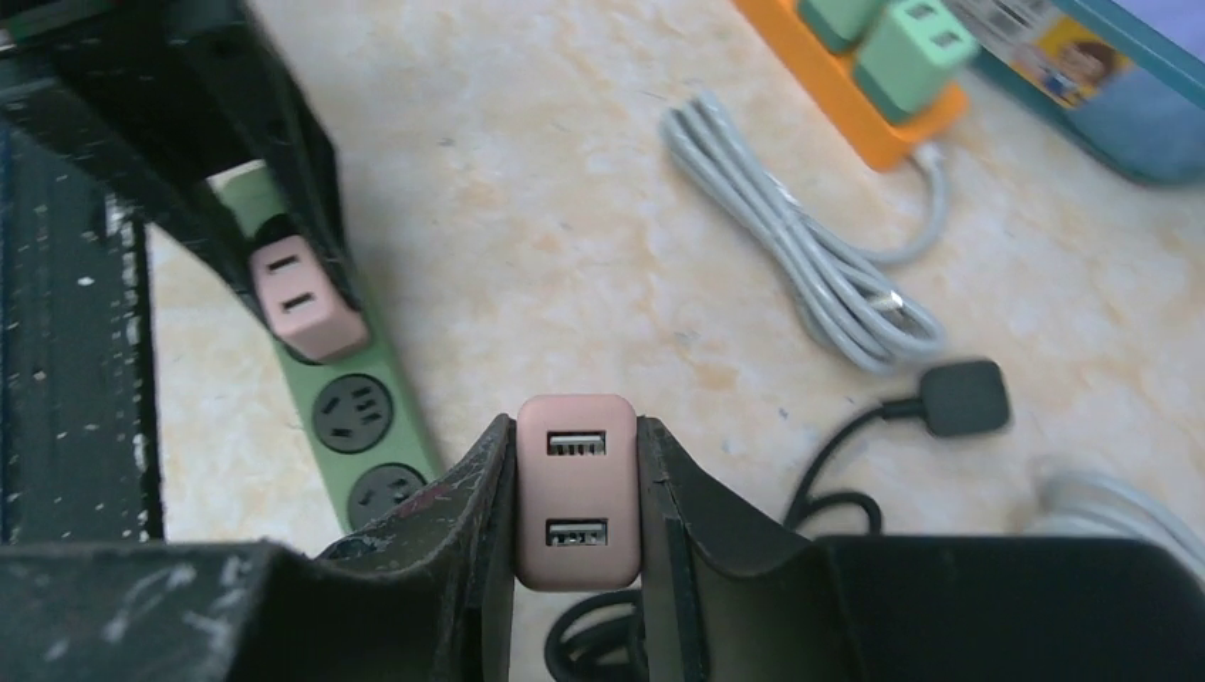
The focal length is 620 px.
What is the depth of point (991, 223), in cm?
33.7
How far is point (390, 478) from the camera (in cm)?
26.7
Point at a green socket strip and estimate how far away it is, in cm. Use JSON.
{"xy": [370, 483], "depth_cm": 26.7}
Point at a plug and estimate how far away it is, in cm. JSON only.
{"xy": [574, 432], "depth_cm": 12.6}
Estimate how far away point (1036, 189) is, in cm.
34.3
